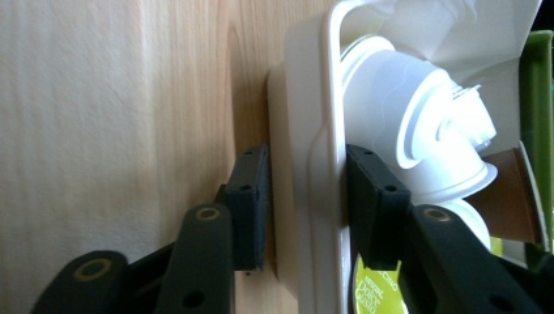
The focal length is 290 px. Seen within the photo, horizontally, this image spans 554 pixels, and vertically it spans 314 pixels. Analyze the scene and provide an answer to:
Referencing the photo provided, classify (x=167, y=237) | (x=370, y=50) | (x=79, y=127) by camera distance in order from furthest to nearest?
(x=370, y=50) → (x=167, y=237) → (x=79, y=127)

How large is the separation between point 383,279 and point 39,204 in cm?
10.6

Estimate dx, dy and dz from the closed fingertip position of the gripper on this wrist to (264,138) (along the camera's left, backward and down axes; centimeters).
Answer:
(1.5, -3.6, -1.6)

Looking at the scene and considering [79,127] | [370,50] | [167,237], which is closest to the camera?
[79,127]

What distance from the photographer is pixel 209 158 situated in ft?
0.396

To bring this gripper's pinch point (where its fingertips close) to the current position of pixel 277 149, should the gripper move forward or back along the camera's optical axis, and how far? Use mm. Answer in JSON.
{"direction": "forward", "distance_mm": 28}

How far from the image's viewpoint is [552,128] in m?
0.163

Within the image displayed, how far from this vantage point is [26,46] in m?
0.071

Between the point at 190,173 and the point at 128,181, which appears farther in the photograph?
the point at 190,173

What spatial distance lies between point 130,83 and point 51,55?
21 mm

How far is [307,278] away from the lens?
0.320ft

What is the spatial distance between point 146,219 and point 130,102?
4.0cm

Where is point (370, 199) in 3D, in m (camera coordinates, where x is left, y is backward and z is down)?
(-0.025, -0.074, 0.011)

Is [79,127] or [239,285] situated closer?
[79,127]

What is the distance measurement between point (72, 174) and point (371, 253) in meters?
0.085

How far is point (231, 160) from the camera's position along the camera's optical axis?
0.132 meters

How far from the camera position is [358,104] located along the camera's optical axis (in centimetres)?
11.5

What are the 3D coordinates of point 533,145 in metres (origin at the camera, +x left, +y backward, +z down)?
(-0.156, -0.171, -0.007)

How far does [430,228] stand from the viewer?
0.062 metres

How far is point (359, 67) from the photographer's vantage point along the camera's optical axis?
0.396 ft

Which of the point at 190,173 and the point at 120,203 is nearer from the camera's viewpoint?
the point at 120,203

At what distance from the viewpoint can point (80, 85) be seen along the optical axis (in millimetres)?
81

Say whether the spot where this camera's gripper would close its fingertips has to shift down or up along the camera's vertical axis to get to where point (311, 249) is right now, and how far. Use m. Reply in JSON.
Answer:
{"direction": "down", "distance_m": 0.024}

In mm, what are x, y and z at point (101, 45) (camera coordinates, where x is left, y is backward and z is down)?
(53, -86, -34)

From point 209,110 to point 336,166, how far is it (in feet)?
0.204

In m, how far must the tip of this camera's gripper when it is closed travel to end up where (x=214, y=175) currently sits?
0.037
